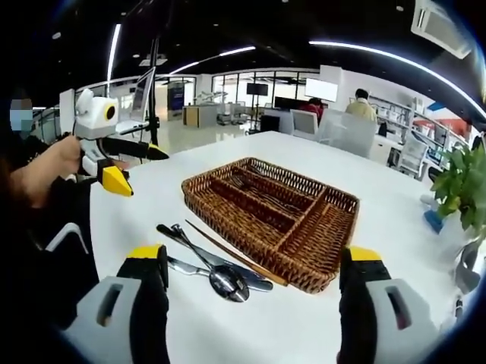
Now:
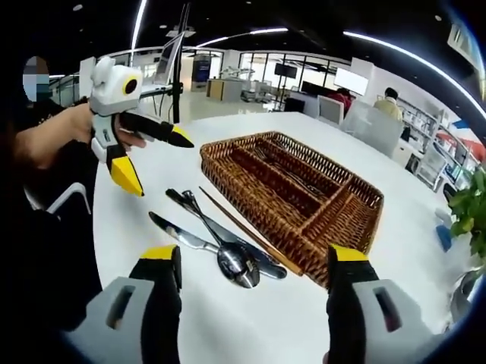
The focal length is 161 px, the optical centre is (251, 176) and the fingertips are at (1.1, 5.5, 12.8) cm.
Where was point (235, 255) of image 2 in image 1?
[225, 275]
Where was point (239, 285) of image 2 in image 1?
[233, 301]
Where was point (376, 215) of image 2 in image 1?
[352, 220]
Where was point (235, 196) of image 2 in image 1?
[218, 224]
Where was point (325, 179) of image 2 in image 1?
[299, 196]
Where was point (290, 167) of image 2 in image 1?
[266, 189]
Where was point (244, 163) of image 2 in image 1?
[222, 192]
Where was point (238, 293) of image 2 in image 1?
[232, 308]
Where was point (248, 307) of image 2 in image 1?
[243, 320]
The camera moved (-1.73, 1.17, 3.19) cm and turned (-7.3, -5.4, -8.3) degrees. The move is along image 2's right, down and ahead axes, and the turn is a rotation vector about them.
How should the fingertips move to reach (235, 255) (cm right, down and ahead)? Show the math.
Same point in image 1: (225, 275)
Lens distortion: too large to triangulate
Depth by eye ≈ 19.3 cm
Right of the camera ≈ -2.1 cm
Down from the camera ≈ 10.3 cm
Offset = (right, down, depth) - fingertips = (-2.1, 10.3, 19.3) - (1.1, 5.5, 12.8) = (-3.2, 4.8, 6.5) cm
Would closing now pinch that exact spot? no
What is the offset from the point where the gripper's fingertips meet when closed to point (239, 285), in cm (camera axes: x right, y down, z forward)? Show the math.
Same point in image 1: (233, 301)
Lens distortion: too large to triangulate
Depth by eye ≈ 16.1 cm
Right of the camera ≈ -1.4 cm
Down from the camera ≈ 13.1 cm
Offset = (right, down, depth) - fingertips = (-1.4, 13.1, 16.1) - (1.1, 5.5, 12.8) = (-2.5, 7.6, 3.3) cm
Would closing now pinch that exact spot? no
